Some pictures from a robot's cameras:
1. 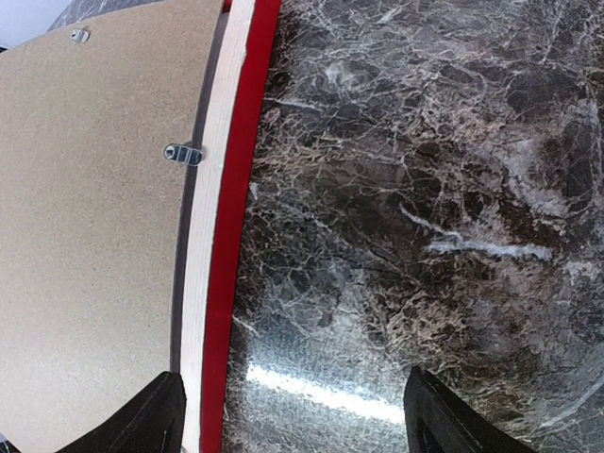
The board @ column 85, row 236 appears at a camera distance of 18 cm.
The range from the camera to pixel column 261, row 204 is 15 cm.
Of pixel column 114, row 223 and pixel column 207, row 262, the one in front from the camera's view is pixel column 207, row 262.
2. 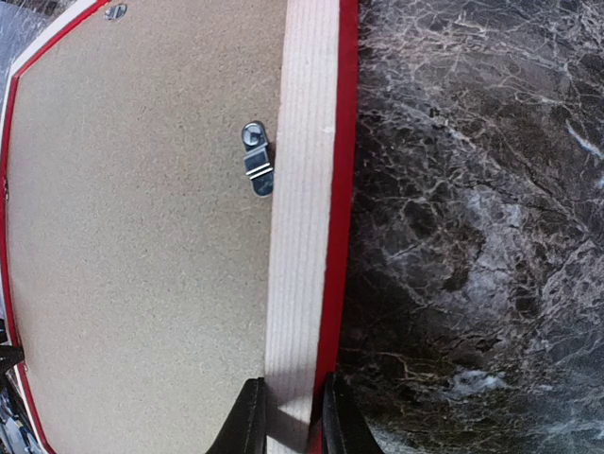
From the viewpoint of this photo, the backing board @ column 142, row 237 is 13 cm away.
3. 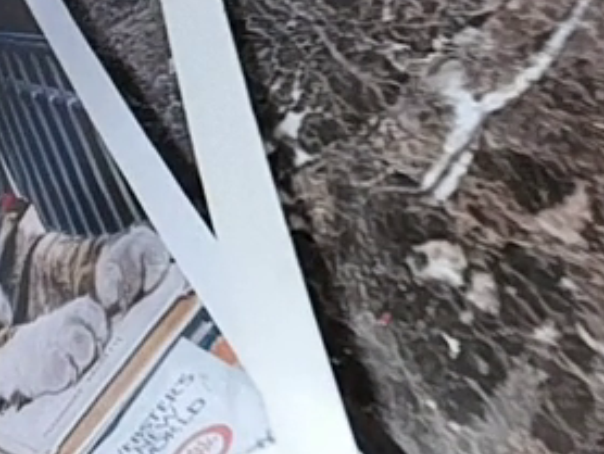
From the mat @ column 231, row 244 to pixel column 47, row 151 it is 11 cm.
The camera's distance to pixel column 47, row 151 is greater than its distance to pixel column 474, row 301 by 9 cm.
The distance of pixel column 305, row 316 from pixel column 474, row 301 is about 5 cm.
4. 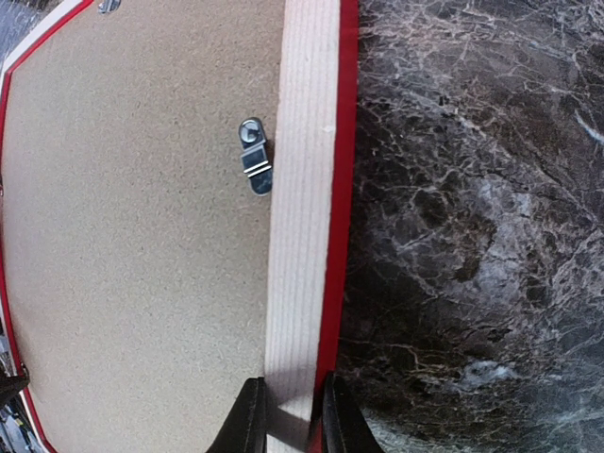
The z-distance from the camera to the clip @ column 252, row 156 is 10 cm.
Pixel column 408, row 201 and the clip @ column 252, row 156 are 5 cm apart.
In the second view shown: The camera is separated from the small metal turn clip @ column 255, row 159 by 10 cm.
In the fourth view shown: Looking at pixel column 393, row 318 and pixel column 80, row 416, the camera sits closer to pixel column 393, row 318.
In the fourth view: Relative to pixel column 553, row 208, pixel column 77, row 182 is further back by 7 cm.
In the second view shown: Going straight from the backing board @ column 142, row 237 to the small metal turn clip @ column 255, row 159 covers 6 cm.
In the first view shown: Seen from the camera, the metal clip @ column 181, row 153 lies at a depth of 14 cm.
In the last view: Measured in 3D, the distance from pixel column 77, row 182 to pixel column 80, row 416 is 18 cm.
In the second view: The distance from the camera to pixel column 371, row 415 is 9 cm.
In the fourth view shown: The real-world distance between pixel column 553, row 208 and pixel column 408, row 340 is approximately 6 cm.
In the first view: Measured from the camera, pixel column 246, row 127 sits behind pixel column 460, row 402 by 8 cm.
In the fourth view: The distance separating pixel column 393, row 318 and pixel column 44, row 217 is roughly 20 cm.
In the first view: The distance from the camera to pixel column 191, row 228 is 14 cm.
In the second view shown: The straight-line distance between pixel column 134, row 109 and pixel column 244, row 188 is 7 cm.
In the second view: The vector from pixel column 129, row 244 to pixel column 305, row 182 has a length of 9 cm.
